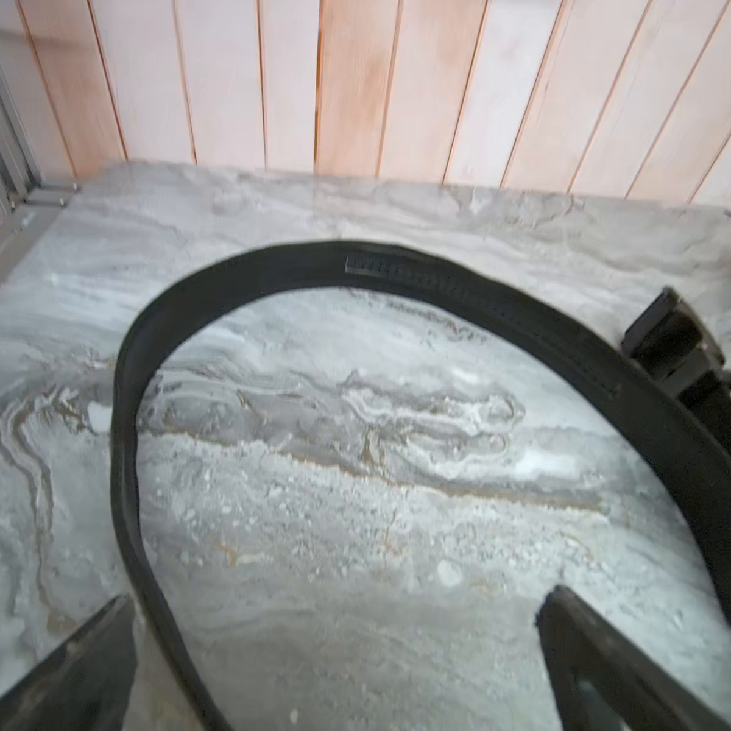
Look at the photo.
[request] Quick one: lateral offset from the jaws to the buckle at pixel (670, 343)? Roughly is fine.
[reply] 19 centimetres to the right
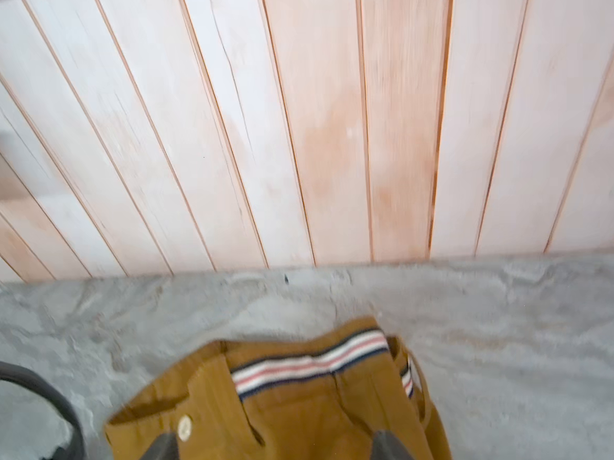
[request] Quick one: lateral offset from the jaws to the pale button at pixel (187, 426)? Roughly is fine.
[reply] 6 centimetres to the left
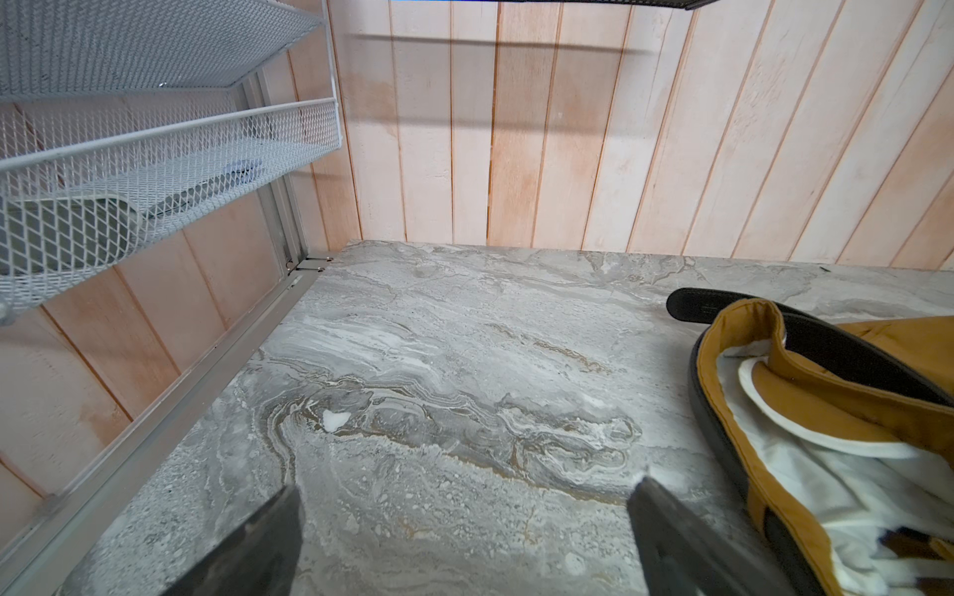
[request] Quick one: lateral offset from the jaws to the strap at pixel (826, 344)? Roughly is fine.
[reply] 28 centimetres to the right
